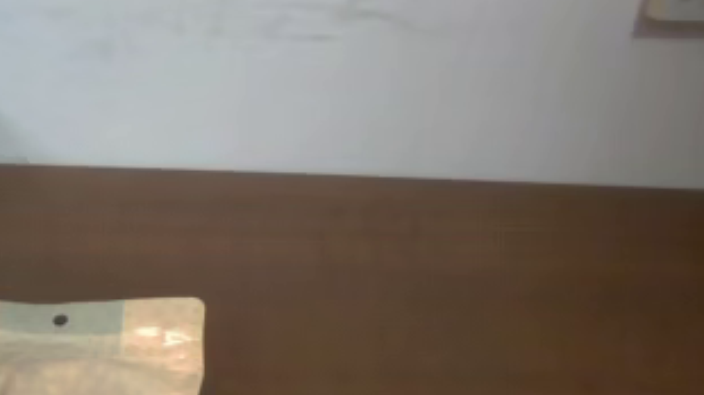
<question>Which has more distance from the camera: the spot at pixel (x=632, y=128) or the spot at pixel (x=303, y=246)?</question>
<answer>the spot at pixel (x=632, y=128)</answer>
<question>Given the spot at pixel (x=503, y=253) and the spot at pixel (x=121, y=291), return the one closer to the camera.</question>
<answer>the spot at pixel (x=121, y=291)</answer>
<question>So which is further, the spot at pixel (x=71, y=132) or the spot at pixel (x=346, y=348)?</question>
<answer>the spot at pixel (x=71, y=132)</answer>
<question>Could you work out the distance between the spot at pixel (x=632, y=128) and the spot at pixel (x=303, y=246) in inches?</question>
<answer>13.0 inches</answer>
